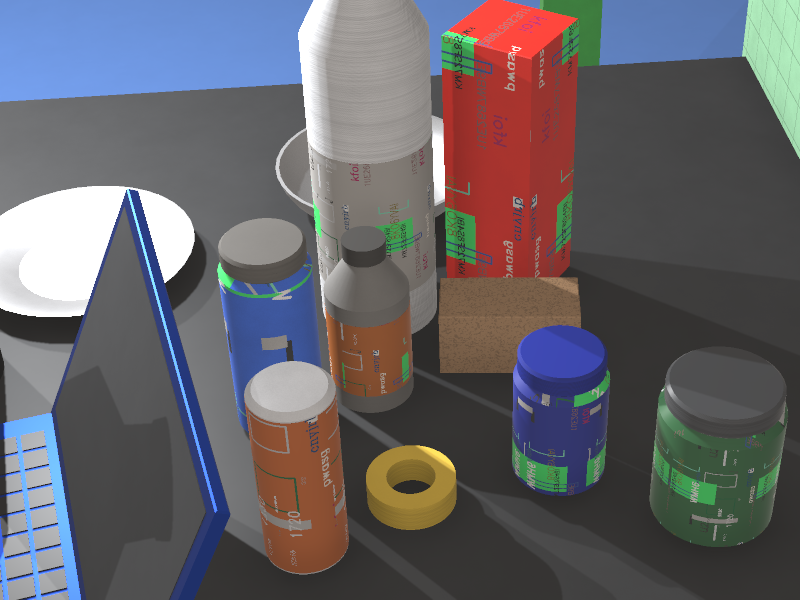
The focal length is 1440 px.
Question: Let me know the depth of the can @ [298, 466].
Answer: 831mm

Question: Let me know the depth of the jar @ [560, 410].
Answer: 884mm

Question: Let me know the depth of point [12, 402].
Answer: 1033mm

